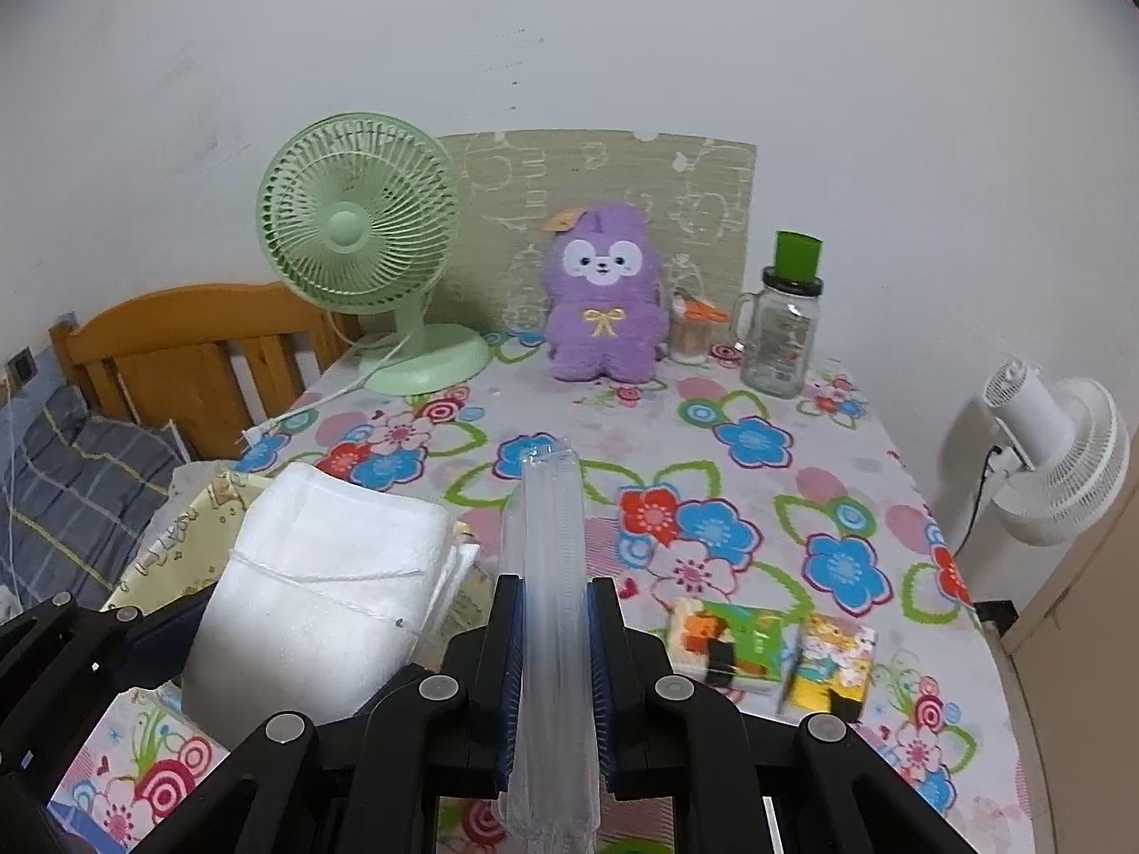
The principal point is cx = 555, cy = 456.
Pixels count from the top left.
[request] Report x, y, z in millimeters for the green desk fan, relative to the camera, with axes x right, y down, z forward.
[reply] (-176, -214, 407)
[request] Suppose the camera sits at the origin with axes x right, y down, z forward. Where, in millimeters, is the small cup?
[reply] (168, -165, 572)
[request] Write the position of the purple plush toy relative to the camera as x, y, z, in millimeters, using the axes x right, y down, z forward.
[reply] (60, -191, 526)
